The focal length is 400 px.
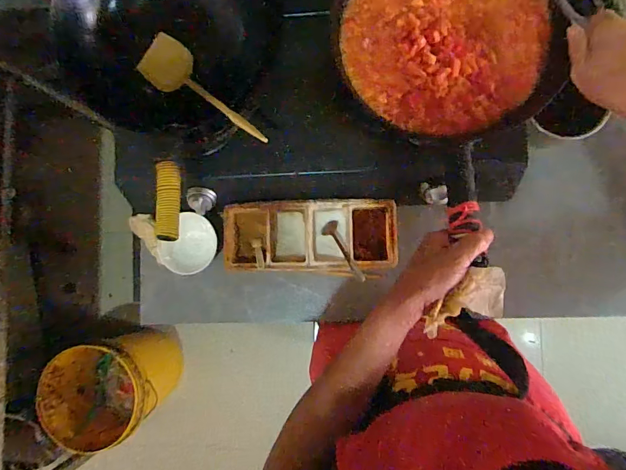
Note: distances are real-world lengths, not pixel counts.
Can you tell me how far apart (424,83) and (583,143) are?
41.9cm

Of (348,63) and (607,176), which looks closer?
(348,63)

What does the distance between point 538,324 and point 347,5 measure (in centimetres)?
69.3

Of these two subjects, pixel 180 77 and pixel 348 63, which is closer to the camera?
pixel 348 63

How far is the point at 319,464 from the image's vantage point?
0.403 m

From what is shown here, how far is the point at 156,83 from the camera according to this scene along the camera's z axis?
65.0 cm

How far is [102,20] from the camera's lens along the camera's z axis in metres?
0.607

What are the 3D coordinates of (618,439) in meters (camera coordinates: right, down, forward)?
(0.519, 0.348, 0.680)

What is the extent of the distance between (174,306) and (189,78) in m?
0.424

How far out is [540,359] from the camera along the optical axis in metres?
0.801

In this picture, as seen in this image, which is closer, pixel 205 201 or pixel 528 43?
pixel 528 43

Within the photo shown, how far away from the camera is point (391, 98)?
1.882ft

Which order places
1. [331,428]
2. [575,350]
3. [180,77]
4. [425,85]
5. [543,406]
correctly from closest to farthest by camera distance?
[331,428], [543,406], [425,85], [180,77], [575,350]

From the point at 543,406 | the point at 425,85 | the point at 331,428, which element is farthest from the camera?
the point at 425,85

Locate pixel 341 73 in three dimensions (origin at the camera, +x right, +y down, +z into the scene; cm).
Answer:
(4.3, -23.7, 58.8)

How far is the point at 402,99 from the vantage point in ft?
1.872

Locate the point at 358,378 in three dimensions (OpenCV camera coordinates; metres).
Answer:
(0.049, 0.155, 0.432)

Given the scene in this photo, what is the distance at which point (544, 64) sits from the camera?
57.1cm

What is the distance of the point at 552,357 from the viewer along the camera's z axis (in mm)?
780

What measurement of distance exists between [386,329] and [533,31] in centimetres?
47.1

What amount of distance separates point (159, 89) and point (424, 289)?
0.523 m

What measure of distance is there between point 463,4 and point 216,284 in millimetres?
630

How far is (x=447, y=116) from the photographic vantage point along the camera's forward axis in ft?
1.862
